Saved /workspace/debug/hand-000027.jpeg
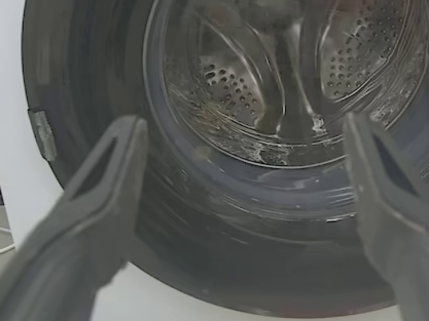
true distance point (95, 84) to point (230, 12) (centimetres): 13.9
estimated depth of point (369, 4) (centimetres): 45.7
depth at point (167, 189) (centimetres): 49.5
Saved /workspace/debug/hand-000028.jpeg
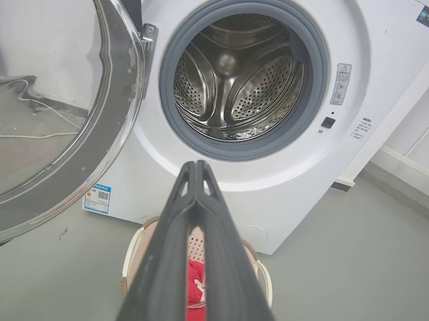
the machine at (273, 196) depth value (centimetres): 58.9
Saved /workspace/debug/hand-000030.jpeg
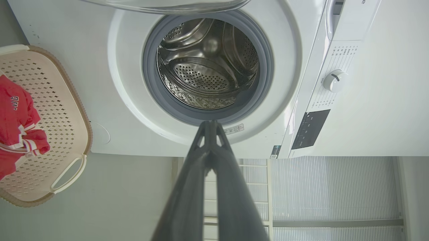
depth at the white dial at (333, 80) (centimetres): 41.2
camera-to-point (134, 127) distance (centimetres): 53.6
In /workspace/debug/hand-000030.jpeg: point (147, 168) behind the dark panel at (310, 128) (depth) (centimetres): 64.3
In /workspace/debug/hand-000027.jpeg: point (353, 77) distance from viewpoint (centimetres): 50.1
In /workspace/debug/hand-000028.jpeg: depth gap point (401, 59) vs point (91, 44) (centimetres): 15.1
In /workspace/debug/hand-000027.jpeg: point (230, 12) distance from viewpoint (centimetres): 46.3
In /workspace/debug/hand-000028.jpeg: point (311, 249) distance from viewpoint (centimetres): 86.8
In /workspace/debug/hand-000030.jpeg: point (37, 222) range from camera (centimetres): 44.6
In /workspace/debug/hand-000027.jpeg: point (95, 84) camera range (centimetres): 44.9
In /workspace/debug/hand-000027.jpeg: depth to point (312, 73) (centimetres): 49.5
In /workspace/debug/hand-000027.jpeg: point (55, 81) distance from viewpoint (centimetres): 43.6
